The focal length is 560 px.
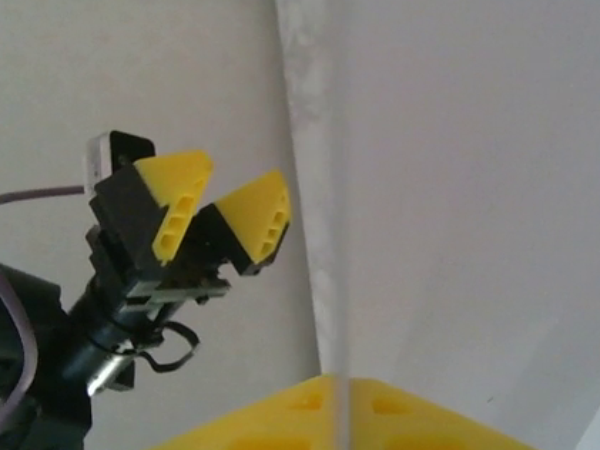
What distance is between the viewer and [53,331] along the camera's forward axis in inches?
15.13

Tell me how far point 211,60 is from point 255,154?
0.543 ft

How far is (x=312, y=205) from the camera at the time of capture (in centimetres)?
85.1

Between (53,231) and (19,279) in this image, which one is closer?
(19,279)

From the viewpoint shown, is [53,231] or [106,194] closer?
[106,194]

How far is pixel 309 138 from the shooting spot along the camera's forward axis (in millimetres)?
822

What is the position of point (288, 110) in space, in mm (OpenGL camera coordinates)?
(-17, 183, -891)

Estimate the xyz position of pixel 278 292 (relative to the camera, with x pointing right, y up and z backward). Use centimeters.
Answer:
(-3.3, -10.9, -92.5)

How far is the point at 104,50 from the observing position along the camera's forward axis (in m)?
0.838

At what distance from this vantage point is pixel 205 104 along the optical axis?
0.891 m

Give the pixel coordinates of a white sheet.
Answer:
[532,126]

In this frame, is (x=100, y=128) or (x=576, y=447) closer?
(x=576, y=447)

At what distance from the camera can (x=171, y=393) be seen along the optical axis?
0.867 metres

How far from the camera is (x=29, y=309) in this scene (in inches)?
14.65

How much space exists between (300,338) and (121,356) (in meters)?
0.564

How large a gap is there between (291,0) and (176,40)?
0.194 meters

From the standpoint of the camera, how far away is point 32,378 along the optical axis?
38.4 centimetres

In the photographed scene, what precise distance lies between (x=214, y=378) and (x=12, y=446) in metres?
0.508
